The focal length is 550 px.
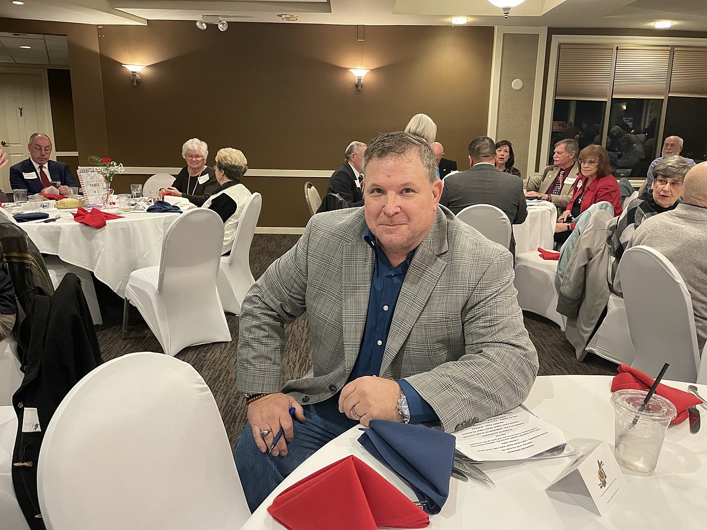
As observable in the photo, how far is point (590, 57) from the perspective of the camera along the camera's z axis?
7.66 m

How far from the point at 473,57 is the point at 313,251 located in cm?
691

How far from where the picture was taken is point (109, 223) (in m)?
3.78

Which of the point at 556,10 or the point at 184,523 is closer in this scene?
the point at 184,523

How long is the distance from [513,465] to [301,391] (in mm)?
750

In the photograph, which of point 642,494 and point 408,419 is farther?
point 408,419

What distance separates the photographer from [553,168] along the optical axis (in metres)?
6.57

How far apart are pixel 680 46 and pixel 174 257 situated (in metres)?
7.81

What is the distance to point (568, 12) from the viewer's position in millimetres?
6605

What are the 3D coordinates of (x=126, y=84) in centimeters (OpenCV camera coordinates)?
(-320, -254, 776)

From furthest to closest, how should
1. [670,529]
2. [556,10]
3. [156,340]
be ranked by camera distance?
[556,10], [156,340], [670,529]

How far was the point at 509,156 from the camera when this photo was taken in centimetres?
664

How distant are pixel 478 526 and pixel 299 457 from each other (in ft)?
2.23

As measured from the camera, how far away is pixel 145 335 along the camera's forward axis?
3881mm

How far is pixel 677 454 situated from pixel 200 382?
1007mm

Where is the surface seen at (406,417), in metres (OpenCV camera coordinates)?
(0.12, 0.34, 1.22)

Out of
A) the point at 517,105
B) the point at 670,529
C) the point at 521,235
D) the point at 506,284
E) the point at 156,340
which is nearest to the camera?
the point at 670,529

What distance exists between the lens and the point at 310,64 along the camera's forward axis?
776cm

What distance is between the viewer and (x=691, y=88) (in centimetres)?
787

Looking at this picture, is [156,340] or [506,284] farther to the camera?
[156,340]

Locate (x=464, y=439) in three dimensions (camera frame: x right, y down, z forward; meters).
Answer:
(0.23, 0.36, 1.14)

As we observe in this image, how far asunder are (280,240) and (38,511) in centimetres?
654

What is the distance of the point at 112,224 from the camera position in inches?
149
